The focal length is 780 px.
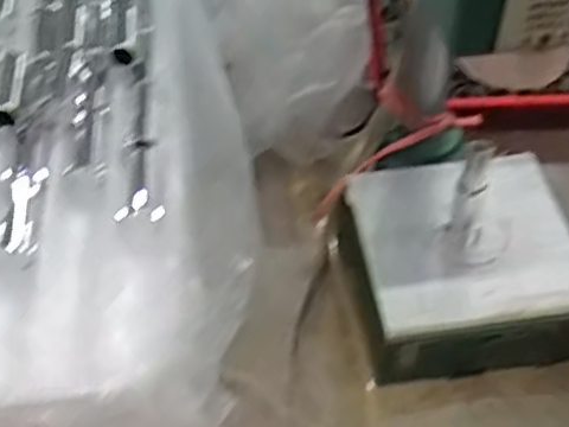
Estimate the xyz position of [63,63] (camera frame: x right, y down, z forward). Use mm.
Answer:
(-130, -88, 461)

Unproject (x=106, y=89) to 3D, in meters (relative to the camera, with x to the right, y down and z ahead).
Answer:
(-0.103, -0.071, 0.453)

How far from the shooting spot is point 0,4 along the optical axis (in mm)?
497

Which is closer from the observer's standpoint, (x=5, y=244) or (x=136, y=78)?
(x=5, y=244)

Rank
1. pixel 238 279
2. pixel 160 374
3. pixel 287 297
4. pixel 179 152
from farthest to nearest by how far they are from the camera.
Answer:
1. pixel 287 297
2. pixel 179 152
3. pixel 238 279
4. pixel 160 374

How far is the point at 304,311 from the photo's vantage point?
1.553 feet

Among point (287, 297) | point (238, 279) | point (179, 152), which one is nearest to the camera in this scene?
point (238, 279)

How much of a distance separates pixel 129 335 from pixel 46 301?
0.168 ft

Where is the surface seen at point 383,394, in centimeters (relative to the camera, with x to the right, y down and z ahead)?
(5.6, 10.2, 44.1)

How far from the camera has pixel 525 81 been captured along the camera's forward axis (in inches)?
13.32

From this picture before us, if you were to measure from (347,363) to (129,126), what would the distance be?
0.182 m

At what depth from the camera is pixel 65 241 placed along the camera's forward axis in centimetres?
38.7

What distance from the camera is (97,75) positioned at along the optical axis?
45.9cm

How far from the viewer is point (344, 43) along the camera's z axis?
526 millimetres

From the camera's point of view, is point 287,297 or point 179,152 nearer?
point 179,152

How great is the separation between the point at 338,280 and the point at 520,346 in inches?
4.40

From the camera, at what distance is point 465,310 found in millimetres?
424

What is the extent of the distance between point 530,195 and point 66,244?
10.69 inches

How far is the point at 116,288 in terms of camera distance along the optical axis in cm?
36.1

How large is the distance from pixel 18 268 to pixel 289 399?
16.6cm

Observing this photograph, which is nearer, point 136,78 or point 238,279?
point 238,279

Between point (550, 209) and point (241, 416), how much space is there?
222 millimetres

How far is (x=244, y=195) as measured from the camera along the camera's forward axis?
0.396 metres
